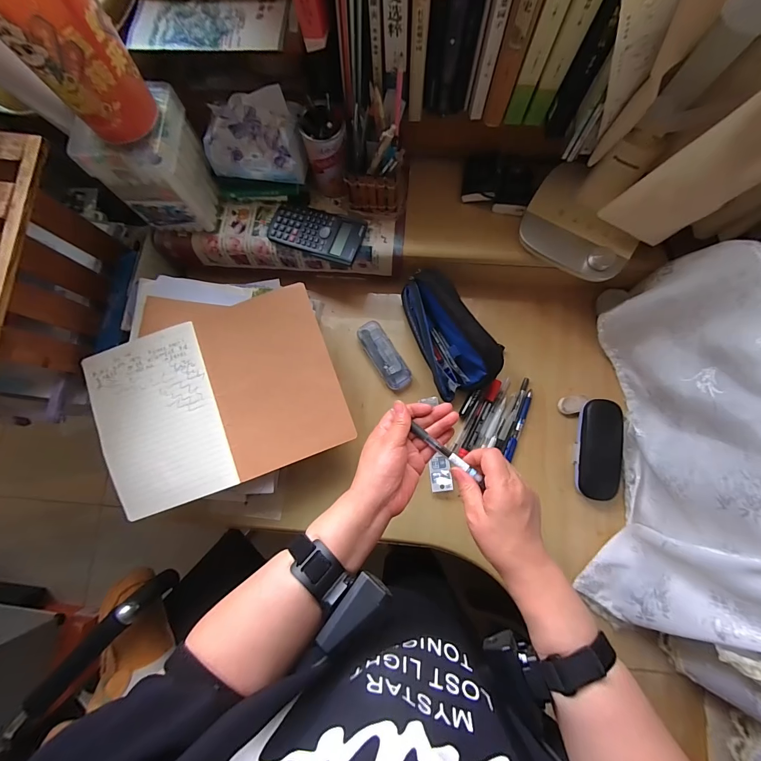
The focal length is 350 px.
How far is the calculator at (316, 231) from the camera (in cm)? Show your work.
Opposite edges: (272, 216), (360, 247)
Physical size ≈ 15.0 cm
Size in pixels = √((360 - 272)² + (247 - 216)²) = 93 px
Distance = focal length · physical size / size in pixels = 350 · 15.0 / 93 = 56.5 cm
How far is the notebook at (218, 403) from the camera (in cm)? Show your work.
Opposite edges: (95, 428), (325, 343)
Physical size ≈ 37.3 cm
Size in pixels = √((325 - 95)² + (428 - 343)²) = 245 px
Distance = focal length · physical size / size in pixels = 350 · 37.3 / 245 = 53.3 cm
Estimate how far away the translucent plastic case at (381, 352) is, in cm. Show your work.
Opposite edges: (363, 324), (405, 389)
Physical size ≈ 13.6 cm
Size in pixels = √((405 - 363)² + (389 - 324)²) = 77 px
Distance = focal length · physical size / size in pixels = 350 · 13.6 / 77 = 61.8 cm
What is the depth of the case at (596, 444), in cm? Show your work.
Opposite edges: (602, 399), (596, 501)
Physical size ≈ 16.5 cm
Size in pixels = √((602 - 596)² + (501 - 399)²) = 102 px
Distance = focal length · physical size / size in pixels = 350 · 16.5 / 102 = 56.6 cm
